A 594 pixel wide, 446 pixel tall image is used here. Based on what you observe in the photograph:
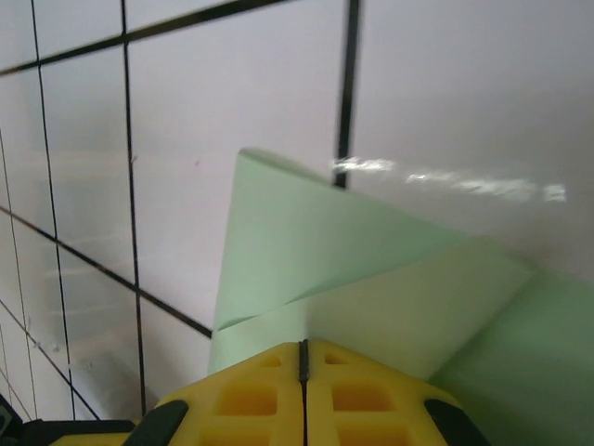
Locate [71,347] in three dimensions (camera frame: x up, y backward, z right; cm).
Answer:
(-7.7, -23.1, -14.3)

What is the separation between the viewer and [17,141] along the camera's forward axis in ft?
0.799

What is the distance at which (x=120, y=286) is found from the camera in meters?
0.169

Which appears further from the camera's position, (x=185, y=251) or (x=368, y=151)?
(x=185, y=251)

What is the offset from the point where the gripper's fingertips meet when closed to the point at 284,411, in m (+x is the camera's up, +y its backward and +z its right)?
(0.004, 0.032, -0.004)

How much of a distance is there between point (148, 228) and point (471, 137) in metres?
0.121

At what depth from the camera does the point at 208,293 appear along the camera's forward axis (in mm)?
123

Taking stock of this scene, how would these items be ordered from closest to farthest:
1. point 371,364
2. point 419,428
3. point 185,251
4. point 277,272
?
1. point 419,428
2. point 371,364
3. point 277,272
4. point 185,251

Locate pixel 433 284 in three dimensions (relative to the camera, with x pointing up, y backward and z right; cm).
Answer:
(-1.1, -7.1, 2.7)

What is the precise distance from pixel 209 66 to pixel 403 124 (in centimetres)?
6.4

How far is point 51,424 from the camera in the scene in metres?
0.144

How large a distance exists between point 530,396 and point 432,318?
0.066 ft

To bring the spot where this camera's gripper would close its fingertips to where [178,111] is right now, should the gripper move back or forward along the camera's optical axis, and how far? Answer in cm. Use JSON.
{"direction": "forward", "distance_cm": 2.6}

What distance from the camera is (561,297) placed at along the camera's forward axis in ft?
0.193

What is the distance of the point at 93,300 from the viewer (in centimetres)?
19.4

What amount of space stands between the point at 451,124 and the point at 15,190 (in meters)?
0.306

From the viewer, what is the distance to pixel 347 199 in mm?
82

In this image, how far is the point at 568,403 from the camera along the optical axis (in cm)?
6.0

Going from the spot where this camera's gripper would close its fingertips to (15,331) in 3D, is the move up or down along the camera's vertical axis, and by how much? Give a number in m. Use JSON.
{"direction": "down", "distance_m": 0.061}

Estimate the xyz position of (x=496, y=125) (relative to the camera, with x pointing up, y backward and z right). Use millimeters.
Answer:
(17, -61, 34)

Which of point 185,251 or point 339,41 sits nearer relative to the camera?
point 339,41

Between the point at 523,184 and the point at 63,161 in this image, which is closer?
the point at 523,184

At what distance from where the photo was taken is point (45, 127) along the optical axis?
20.6 centimetres

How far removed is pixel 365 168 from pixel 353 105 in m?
0.014

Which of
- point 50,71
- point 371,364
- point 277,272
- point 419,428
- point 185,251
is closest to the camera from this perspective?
point 419,428

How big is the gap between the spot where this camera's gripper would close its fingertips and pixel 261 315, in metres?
0.020

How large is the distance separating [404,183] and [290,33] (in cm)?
4.5
